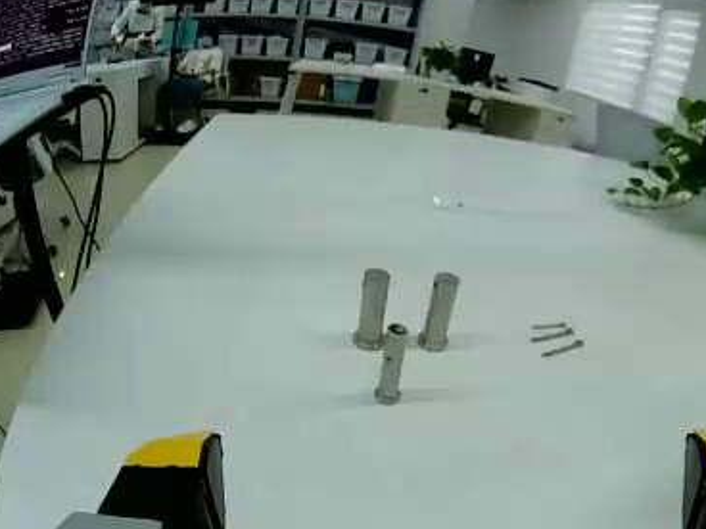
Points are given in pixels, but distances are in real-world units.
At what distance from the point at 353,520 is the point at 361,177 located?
47.2 cm

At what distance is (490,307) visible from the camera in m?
0.348

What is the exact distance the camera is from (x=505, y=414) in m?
0.250

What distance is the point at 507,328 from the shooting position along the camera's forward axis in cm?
32.4

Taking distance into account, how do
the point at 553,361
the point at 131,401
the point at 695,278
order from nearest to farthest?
the point at 131,401, the point at 553,361, the point at 695,278

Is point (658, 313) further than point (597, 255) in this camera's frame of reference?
No

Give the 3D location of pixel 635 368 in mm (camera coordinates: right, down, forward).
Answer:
(236, 92, 278)

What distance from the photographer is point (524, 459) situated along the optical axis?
0.720ft

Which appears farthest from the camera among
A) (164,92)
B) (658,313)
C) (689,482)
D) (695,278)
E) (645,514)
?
(164,92)

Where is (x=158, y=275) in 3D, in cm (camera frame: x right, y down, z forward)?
(-19.1, 1.0, 36.4)

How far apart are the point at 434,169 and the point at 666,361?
453 millimetres

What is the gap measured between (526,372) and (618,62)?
4.132 m

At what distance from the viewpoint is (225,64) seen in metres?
3.458

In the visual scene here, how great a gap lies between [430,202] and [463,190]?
0.252 feet

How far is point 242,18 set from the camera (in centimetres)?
358.3

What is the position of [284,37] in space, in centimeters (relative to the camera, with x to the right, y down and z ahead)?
(-83.5, -236.0, 380.6)

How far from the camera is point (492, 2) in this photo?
171.33 inches

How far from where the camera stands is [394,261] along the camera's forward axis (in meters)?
0.402

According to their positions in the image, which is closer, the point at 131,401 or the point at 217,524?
the point at 217,524

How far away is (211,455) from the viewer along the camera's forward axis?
9.8cm

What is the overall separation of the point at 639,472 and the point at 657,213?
1.889 feet

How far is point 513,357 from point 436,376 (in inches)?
2.68
